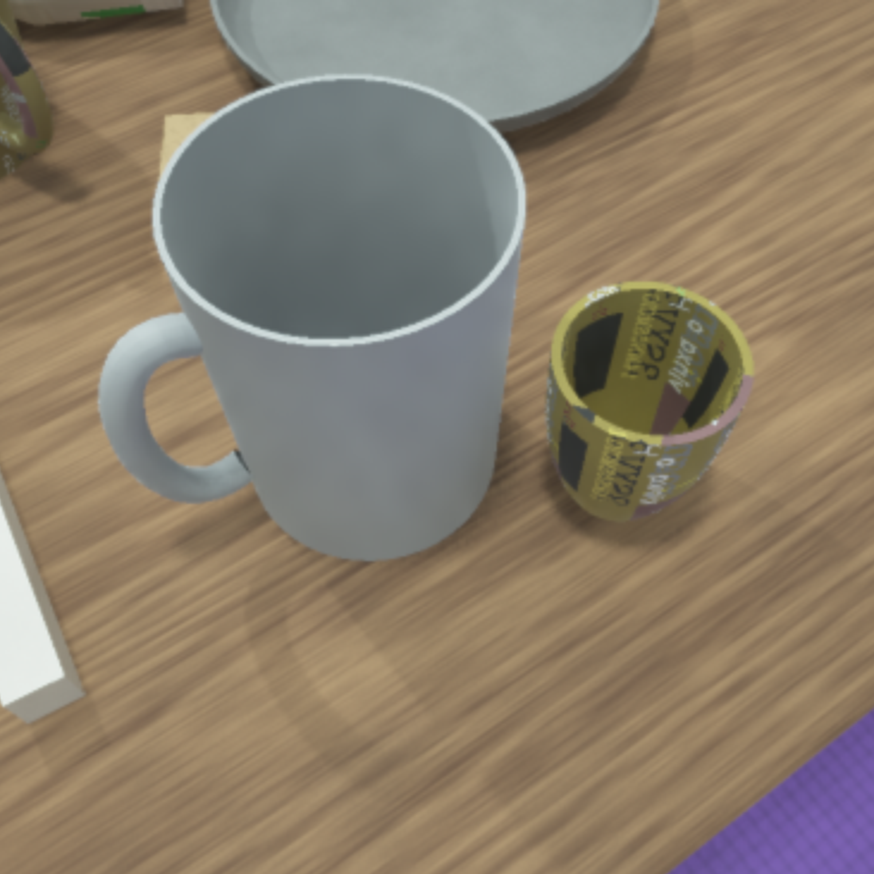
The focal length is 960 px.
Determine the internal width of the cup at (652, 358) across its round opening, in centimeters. 5
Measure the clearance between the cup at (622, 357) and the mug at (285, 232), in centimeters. 1
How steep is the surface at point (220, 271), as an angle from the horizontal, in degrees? 89
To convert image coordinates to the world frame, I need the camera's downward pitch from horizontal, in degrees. 58
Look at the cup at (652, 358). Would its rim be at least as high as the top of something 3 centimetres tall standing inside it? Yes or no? Yes.
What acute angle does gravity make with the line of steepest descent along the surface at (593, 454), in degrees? 2
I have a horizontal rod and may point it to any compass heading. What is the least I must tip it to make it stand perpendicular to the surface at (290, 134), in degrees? 1
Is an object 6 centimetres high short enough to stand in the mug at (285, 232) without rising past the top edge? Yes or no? Yes.
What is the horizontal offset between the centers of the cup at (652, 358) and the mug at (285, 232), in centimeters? 8
